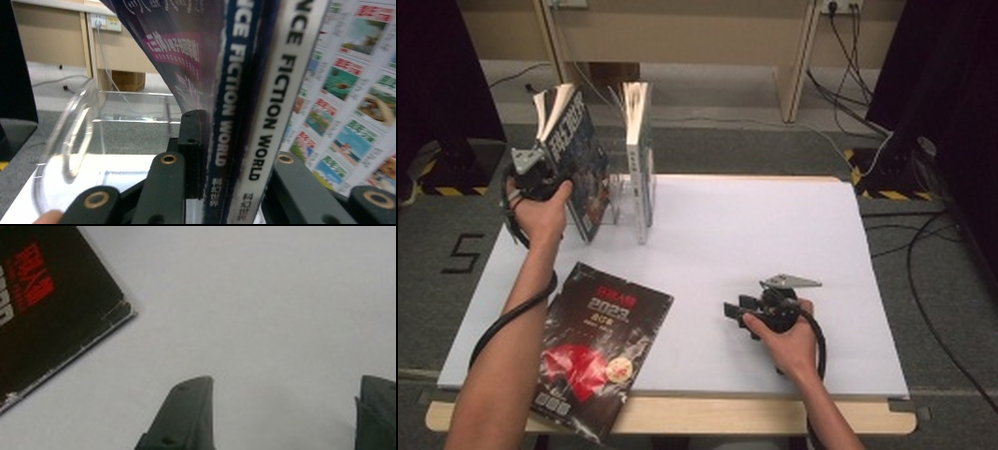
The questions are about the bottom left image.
From the camera, how far is point column 269, row 316 in mm? Tell me briefly.
Approximately 160 millimetres.
What's the depth to point column 122, row 251 in mm? Tell me briefly.
248 millimetres.
What's the as-the-crow-flies distance from point column 338, row 400 to point column 331, row 370 in mm? Tell me briefly.
Just about 12 millimetres.
